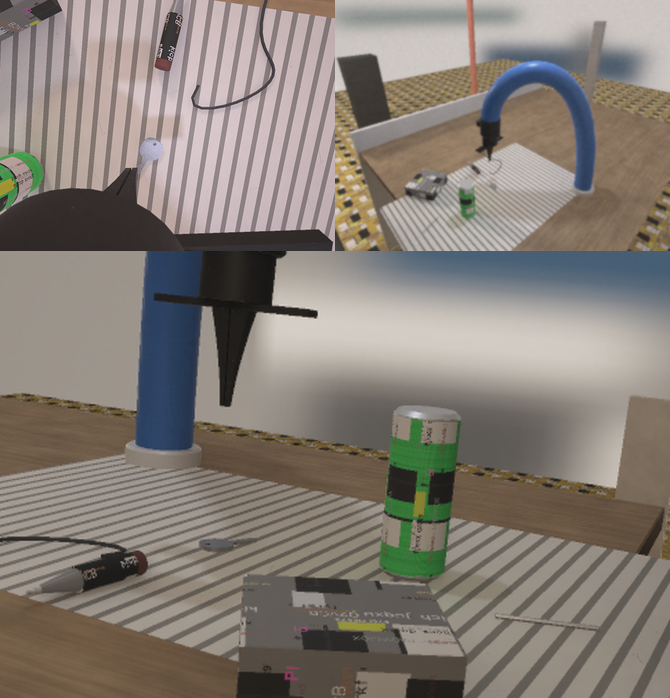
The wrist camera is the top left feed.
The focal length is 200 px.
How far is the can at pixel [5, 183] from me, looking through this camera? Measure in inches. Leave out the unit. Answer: 7.5
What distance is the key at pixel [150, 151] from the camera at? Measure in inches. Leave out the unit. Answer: 10.0
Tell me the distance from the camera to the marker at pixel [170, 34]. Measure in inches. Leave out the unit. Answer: 8.9
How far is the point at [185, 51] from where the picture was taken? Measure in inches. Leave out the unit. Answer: 9.7
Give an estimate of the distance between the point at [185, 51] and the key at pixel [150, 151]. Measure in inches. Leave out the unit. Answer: 5.1
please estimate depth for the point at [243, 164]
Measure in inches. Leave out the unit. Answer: 10.3
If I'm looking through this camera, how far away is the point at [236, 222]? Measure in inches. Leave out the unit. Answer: 10.6
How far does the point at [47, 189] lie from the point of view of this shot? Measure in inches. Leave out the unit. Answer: 10.2
